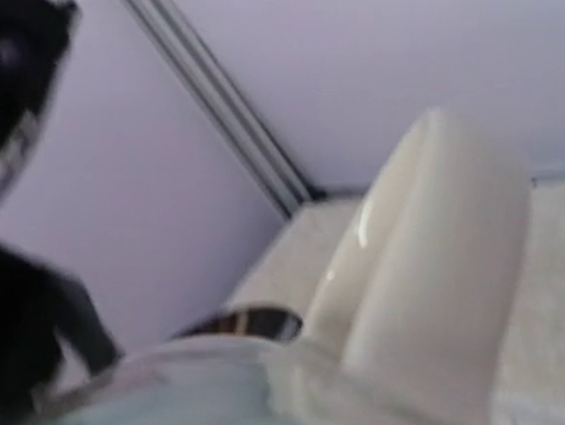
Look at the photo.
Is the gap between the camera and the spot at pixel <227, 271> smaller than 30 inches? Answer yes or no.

No

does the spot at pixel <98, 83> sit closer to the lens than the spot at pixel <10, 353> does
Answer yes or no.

No

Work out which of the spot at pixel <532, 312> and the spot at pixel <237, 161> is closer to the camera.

The spot at pixel <532, 312>

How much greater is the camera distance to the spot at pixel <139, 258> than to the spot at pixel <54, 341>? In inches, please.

22.8 inches

